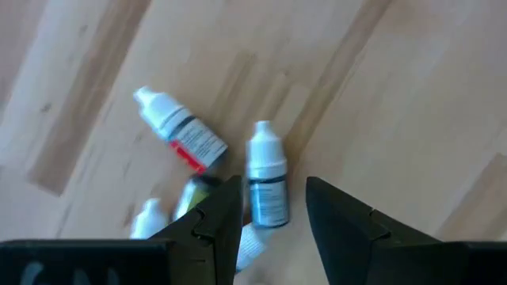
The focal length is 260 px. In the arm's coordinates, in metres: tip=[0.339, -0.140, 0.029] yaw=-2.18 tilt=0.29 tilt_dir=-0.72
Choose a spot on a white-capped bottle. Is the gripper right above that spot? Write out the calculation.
White-capped bottle: at (266, 165)
Where the gripper would land: (277, 186)
Offset right in the image: about -0.005 m
Offset up in the image: about 0.010 m
Image right, in the arm's axes = (cos(yaw), sin(yaw)) = (cos(-2.18), sin(-2.18)) = (-0.572, -0.820)
Image up, in the arm's axes = (-sin(yaw), cos(yaw)) = (0.820, -0.572)
Move = offset right * image right + offset up * image up = -0.005 * (-0.572, -0.820) + 0.010 * (0.820, -0.572) = (0.011, -0.002) m
Goal = tip + move = (0.339, -0.140) + (0.011, -0.002) = (0.350, -0.142) m
Length of the move = sqrt(0.011^2 + (-0.002)^2) = 0.011 m
Lined up (within 0.02 m)? 0.011 < 0.02, so yes
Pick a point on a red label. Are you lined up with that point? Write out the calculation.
Red label: at (191, 161)
Where the gripper would land: (277, 186)
Offset right in the image: about -0.037 m
Offset up in the image: about 0.012 m
Image right, in the arm's axes = (cos(yaw), sin(yaw)) = (cos(-2.18), sin(-2.18)) = (-0.572, -0.820)
Image up, in the arm's axes = (-sin(yaw), cos(yaw)) = (0.820, -0.572)
Move = offset right * image right + offset up * image up = -0.037 * (-0.572, -0.820) + 0.012 * (0.820, -0.572) = (0.031, 0.023) m
Goal = tip + move = (0.339, -0.140) + (0.031, 0.023) = (0.370, -0.117) m
Length of the move = sqrt(0.031^2 + 0.023^2) = 0.039 m
Lined up (within 0.02 m)? 0.039 >= 0.02, so no
